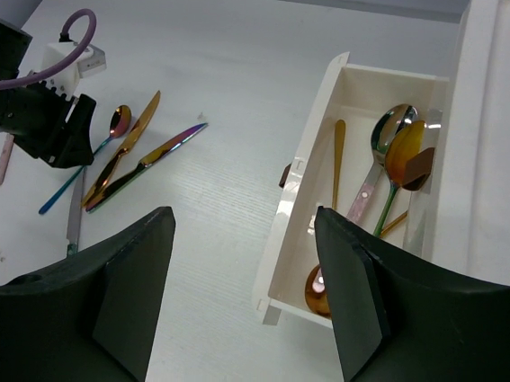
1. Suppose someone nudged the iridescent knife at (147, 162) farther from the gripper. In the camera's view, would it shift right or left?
Left
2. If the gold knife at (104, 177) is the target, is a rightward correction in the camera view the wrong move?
Yes
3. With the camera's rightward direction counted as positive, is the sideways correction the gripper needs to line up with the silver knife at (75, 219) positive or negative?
Negative
